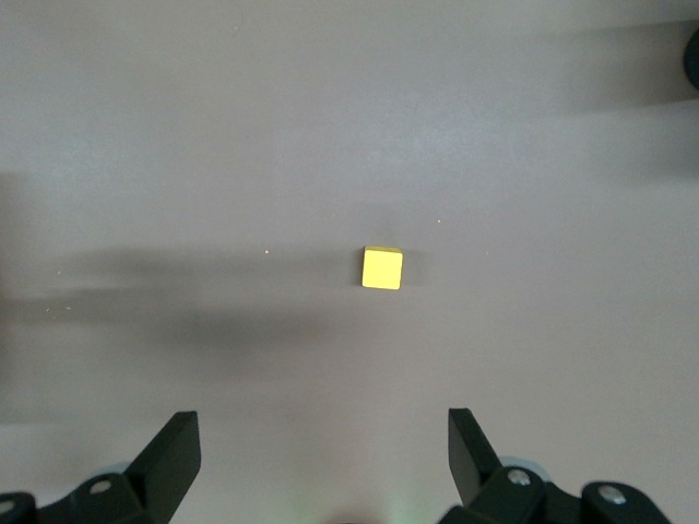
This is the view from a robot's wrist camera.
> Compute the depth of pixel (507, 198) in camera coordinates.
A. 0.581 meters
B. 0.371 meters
A.
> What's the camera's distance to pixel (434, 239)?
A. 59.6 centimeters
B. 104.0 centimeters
A.
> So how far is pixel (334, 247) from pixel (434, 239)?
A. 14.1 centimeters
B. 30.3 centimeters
A.
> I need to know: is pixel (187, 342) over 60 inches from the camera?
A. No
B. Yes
A.
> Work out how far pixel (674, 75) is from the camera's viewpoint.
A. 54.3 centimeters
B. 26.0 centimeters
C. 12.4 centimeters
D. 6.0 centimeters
A.
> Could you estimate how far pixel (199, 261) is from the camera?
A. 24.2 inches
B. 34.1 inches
A.
